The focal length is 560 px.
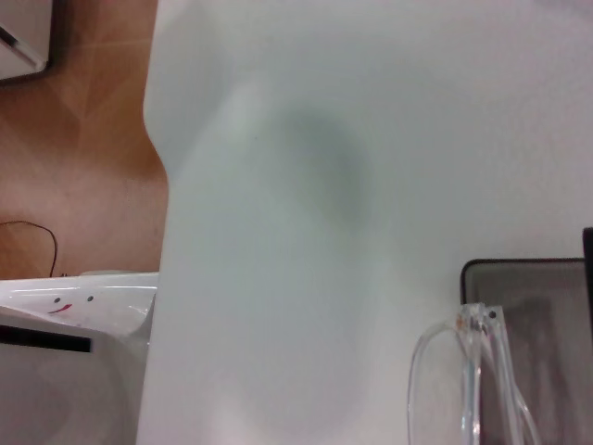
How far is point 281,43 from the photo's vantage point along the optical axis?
1.140ft

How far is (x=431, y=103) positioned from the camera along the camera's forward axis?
31.9 centimetres

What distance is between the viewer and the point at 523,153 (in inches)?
11.88

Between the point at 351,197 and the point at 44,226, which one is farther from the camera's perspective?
the point at 44,226

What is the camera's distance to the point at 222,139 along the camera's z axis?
33.7 centimetres

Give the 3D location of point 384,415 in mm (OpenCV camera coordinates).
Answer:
(40, 95, 281)

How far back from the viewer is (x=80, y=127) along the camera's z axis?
3.701 feet

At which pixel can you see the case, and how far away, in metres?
[527,305], 0.275 metres

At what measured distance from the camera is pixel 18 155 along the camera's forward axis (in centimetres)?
114.2

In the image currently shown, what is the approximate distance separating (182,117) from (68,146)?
872mm

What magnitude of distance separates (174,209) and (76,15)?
41.49 inches

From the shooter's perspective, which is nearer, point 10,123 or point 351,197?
point 351,197

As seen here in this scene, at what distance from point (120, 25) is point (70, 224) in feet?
1.408

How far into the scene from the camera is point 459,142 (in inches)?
12.20

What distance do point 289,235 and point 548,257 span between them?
5.29 inches

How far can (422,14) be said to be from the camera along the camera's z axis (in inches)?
13.16

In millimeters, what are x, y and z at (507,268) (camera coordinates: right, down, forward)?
(102, 22, 283)
